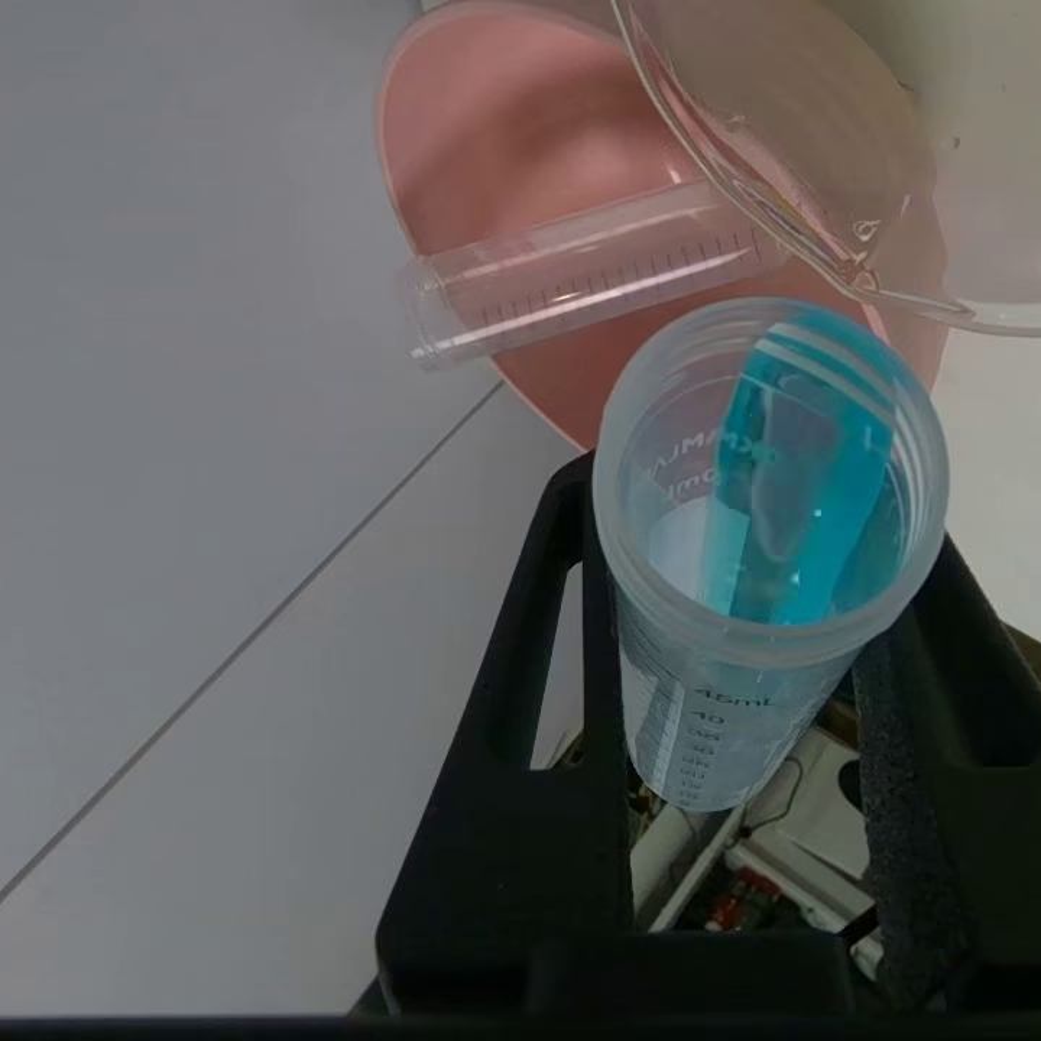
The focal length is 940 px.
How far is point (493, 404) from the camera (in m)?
0.452
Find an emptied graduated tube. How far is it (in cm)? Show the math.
Position in the image: (587, 281)
Opposite edges: (573, 215), (603, 322)
Apparent size = sqrt((603 - 573)**2 + (322 - 215)**2) = 111 px
True size ~ 2.9 cm
Depth = focal length * true size / apparent size = 940 * 2.9 / 111 = 24.6 cm
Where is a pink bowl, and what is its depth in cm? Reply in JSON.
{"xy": [487, 145], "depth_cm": 24.9}
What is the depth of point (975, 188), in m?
0.233
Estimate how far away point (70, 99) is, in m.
0.230
